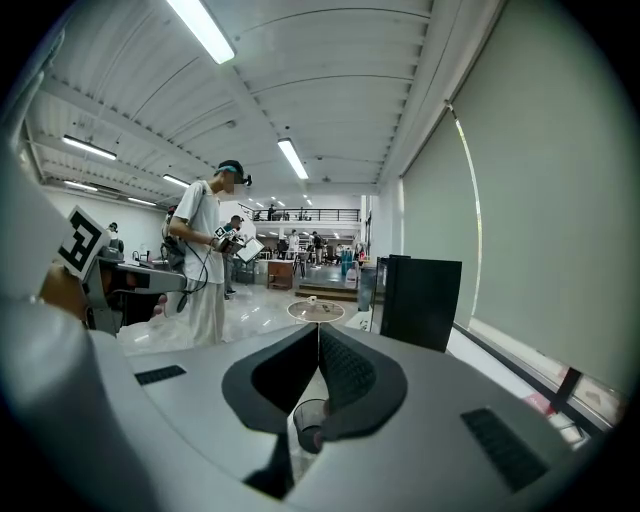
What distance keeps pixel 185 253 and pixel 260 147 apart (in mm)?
2385

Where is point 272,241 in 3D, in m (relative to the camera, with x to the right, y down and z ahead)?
(-1.534, -0.332, 4.694)

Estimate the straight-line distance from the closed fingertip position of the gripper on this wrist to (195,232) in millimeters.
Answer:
1060

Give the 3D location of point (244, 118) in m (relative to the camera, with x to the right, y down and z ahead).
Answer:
(-1.060, -1.862, 1.566)

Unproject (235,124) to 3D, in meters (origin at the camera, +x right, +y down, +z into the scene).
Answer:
(-1.247, -1.870, 1.650)

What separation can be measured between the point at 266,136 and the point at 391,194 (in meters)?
2.44

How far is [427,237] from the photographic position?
1669 mm

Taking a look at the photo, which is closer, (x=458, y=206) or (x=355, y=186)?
(x=458, y=206)

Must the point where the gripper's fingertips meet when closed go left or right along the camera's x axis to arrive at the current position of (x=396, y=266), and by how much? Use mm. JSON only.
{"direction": "right", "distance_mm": 357}

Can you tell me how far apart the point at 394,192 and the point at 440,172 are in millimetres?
1351

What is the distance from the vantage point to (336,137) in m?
2.06

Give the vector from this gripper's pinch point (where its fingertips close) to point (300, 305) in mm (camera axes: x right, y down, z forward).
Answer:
(-213, 535, 1489)

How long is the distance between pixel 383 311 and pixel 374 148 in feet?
8.89

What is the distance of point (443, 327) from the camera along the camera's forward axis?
587 mm

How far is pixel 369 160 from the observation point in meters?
2.64

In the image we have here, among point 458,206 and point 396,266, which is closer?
point 396,266

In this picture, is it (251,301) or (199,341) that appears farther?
(251,301)

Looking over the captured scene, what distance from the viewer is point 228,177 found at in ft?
3.06

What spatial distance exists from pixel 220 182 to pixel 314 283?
130.39 inches

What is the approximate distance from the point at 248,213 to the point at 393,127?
4574mm

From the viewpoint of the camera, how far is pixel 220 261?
98.0cm

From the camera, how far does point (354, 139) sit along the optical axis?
2.08m

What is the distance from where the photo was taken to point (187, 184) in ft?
9.11

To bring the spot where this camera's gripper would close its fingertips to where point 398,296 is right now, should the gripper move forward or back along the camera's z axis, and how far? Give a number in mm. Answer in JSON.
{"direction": "forward", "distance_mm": 539}

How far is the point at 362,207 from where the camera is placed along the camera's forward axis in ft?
14.77

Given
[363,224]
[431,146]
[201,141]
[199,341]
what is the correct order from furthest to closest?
[363,224] > [201,141] > [431,146] > [199,341]

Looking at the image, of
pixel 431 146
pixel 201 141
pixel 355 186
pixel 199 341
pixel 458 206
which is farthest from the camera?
pixel 355 186
